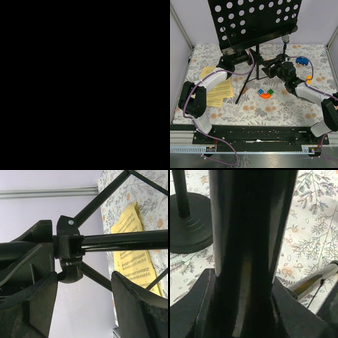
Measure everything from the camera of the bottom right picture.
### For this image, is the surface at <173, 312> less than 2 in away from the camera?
nope

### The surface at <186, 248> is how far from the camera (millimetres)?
451 mm

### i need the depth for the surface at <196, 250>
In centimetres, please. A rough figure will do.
46 cm

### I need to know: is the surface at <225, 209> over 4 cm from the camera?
yep

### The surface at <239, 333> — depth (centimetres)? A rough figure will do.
11 cm

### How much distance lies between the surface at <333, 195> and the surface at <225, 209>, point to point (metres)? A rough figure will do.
0.50 m

